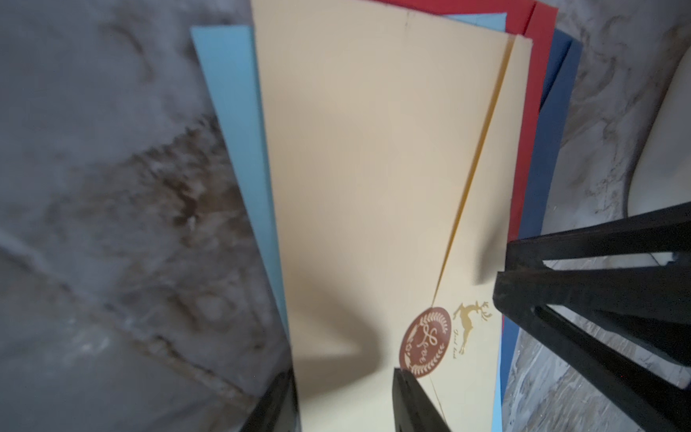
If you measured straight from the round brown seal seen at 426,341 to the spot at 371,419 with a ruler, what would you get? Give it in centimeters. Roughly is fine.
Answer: 3 cm
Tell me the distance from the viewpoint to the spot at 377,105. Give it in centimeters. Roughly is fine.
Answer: 8 cm
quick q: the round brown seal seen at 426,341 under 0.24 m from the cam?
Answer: Yep
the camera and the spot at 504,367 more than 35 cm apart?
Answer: Nope
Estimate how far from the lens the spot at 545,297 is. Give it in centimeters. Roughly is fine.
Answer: 9 cm
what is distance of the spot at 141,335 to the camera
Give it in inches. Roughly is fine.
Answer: 3 in
